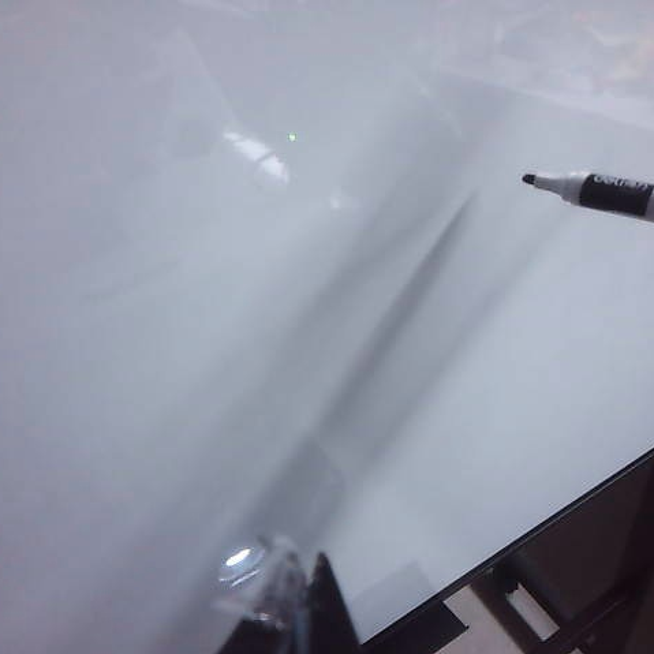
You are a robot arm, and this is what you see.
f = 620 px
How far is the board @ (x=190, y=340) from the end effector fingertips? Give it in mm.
183 mm
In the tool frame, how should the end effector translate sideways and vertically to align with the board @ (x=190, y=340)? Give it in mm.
66 mm left and 52 mm down
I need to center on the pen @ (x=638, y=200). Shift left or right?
right
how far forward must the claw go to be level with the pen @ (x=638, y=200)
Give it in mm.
182 mm
